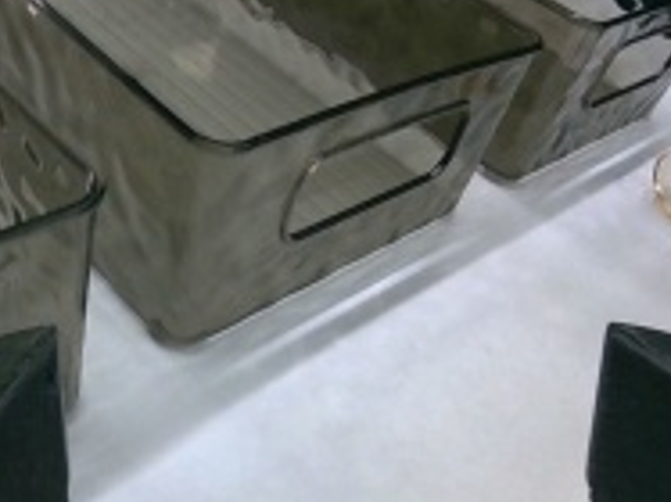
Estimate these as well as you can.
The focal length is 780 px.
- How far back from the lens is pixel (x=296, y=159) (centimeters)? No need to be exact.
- 21 cm
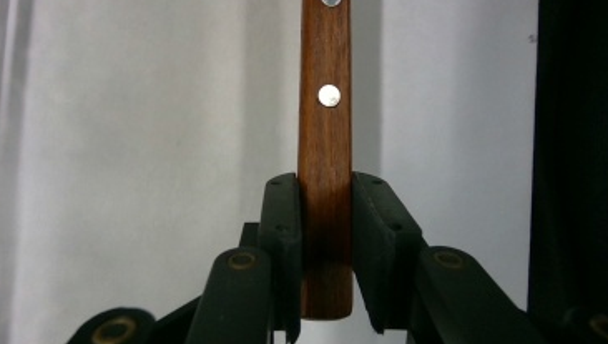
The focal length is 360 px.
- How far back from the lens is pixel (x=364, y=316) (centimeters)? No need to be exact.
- 14 cm
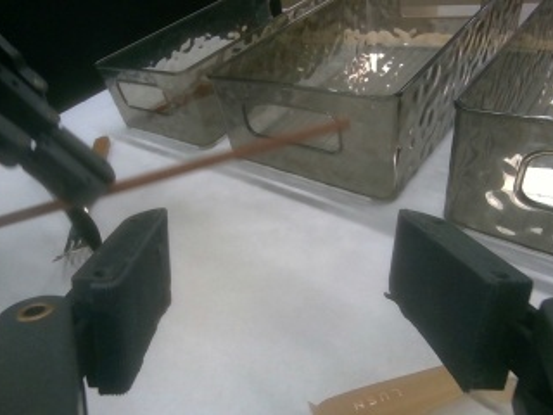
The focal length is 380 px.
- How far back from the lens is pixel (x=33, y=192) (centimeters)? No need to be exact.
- 36 cm
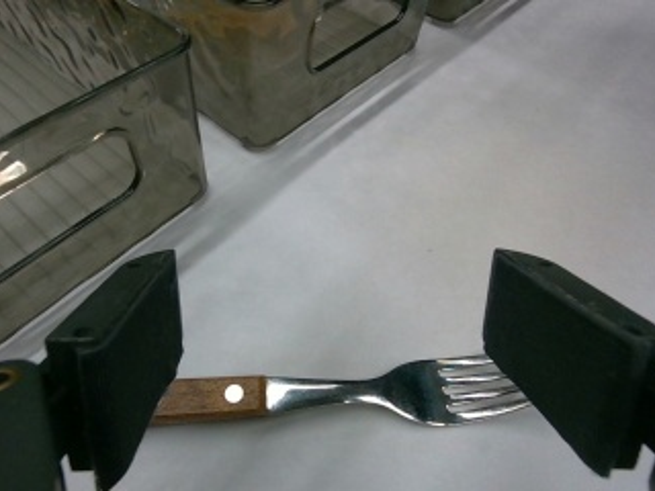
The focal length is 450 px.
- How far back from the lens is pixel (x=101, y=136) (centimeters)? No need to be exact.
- 14 cm
